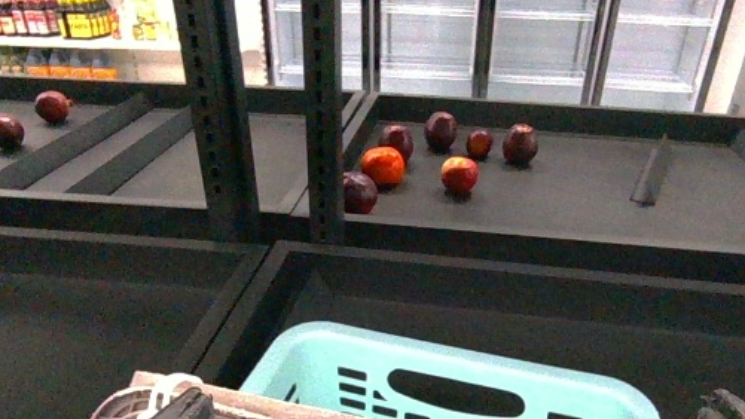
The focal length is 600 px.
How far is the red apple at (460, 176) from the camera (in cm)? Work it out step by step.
Actual size ≈ 8.0 cm
Endpoints: (460, 156), (460, 195)
Apparent size = 195 − 156 = 39 px
Depth = focal length × actual size / apparent size = 600 × 8.0 / 39 = 123.1 cm
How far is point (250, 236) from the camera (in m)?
0.903
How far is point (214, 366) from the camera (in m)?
0.637
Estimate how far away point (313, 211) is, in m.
0.855
